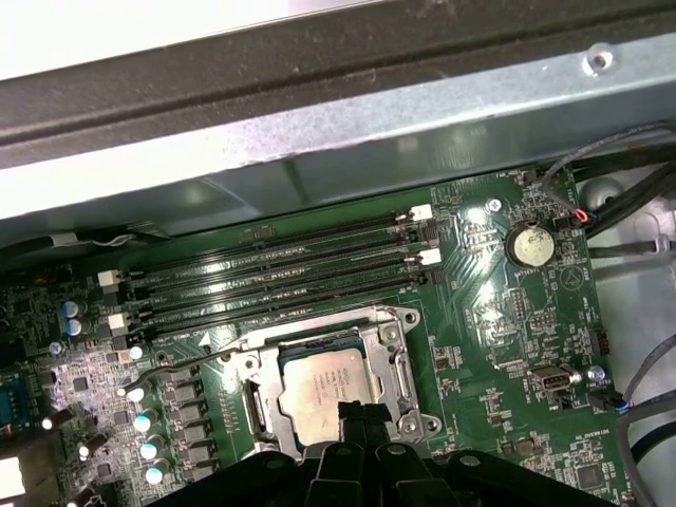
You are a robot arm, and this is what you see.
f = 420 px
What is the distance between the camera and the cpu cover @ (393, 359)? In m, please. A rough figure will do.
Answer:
Estimated at 0.20m.
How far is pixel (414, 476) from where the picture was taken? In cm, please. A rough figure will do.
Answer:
About 10cm.
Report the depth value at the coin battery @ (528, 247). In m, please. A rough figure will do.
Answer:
0.20m from the camera.
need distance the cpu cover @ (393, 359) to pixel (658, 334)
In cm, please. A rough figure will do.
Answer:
It's about 15cm.
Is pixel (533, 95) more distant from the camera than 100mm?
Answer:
No
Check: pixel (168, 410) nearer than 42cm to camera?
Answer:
Yes
